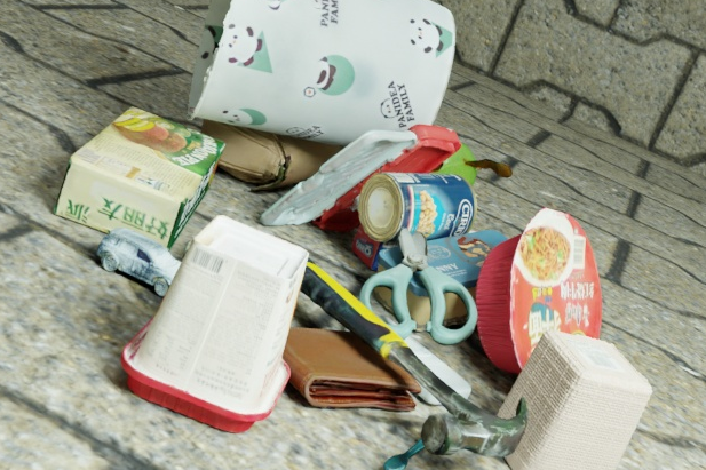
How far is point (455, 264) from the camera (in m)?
1.085
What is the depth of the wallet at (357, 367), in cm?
89.2
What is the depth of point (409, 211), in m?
1.104
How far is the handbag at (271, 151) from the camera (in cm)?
131.4
